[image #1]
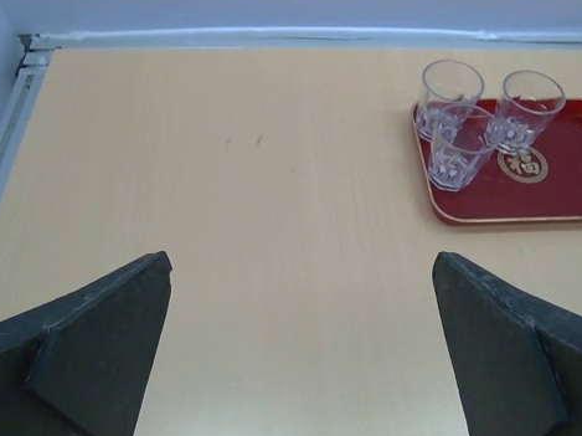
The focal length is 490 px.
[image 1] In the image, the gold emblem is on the right.
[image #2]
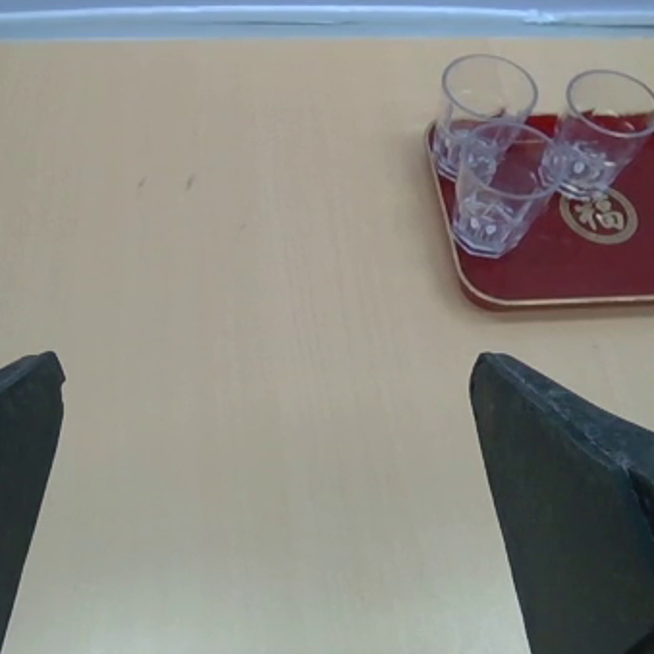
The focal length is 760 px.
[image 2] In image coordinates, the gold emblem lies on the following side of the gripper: right.
